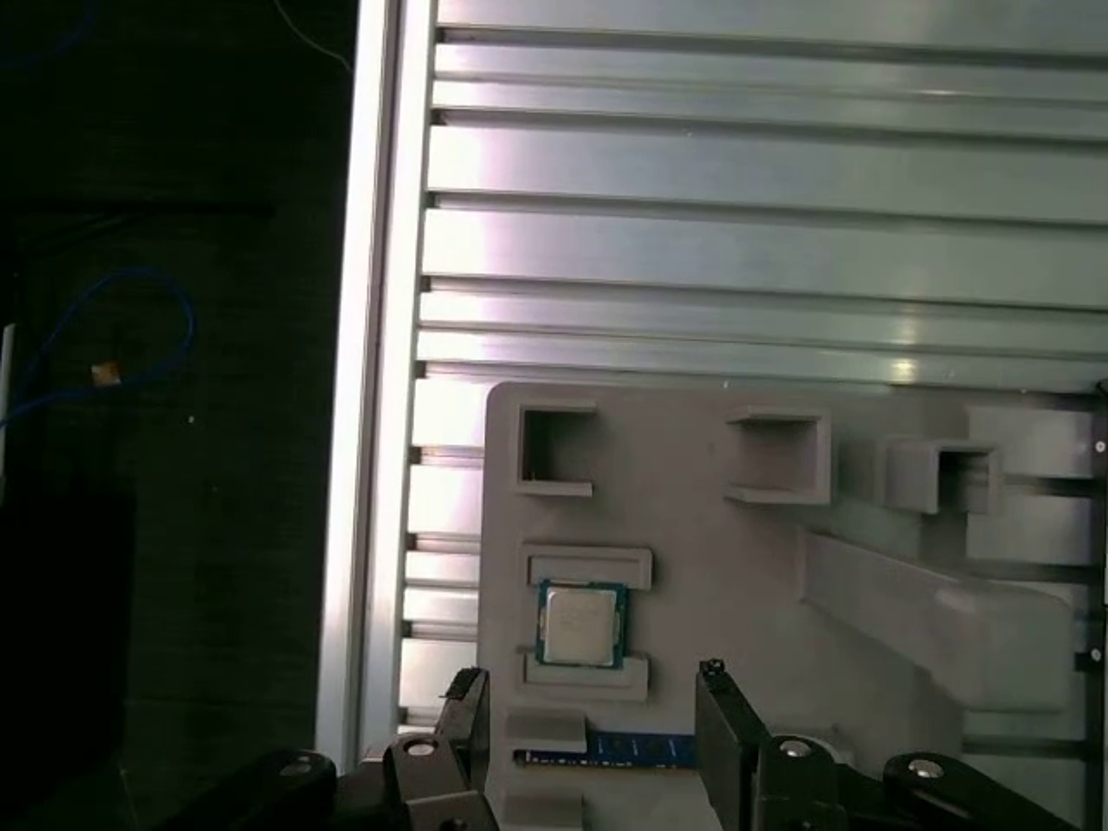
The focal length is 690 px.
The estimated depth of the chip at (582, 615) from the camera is 29 cm.
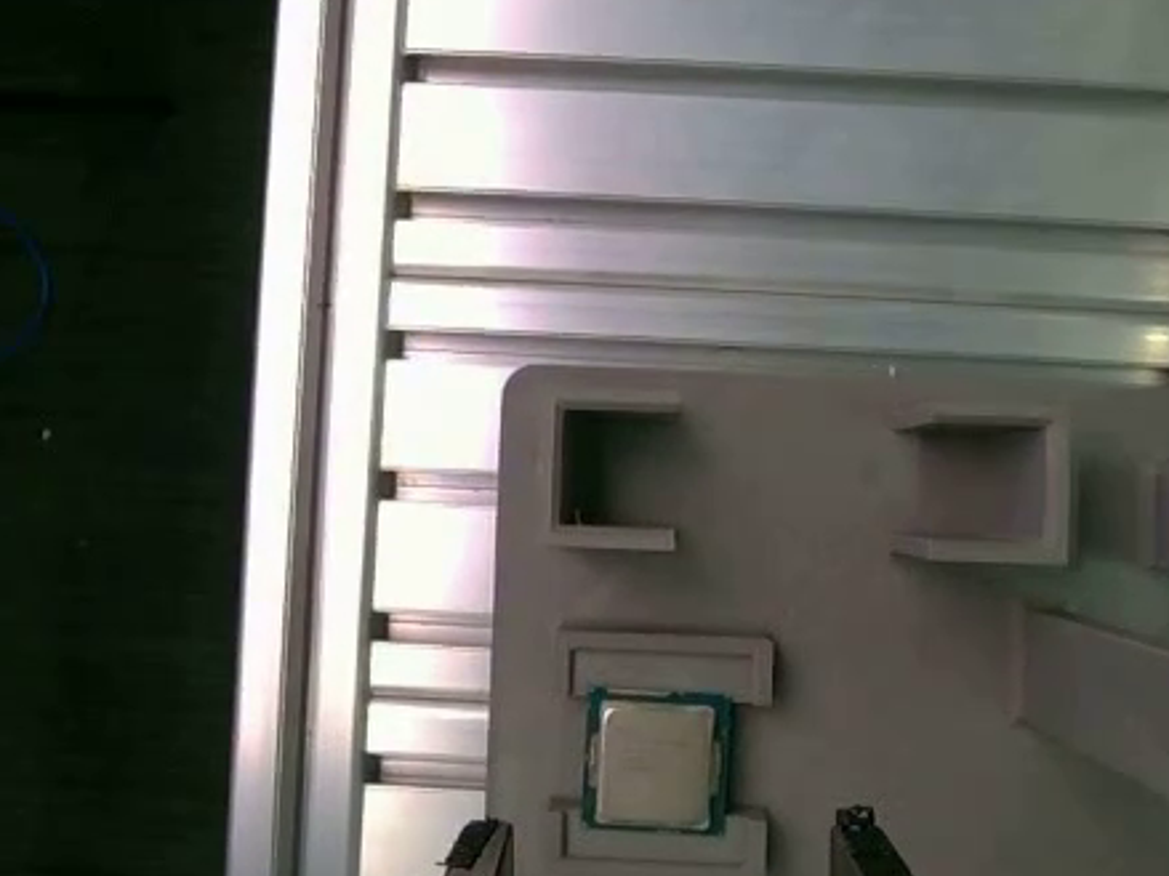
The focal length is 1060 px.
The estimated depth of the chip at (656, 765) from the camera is 27 cm.
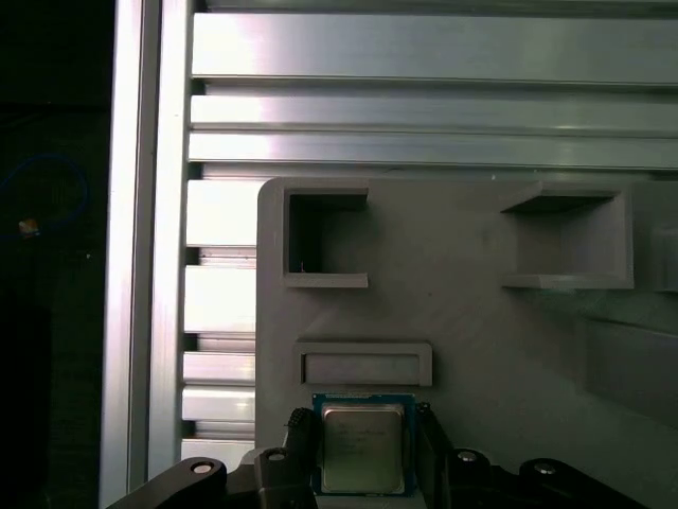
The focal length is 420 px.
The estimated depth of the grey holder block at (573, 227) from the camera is 17 cm.
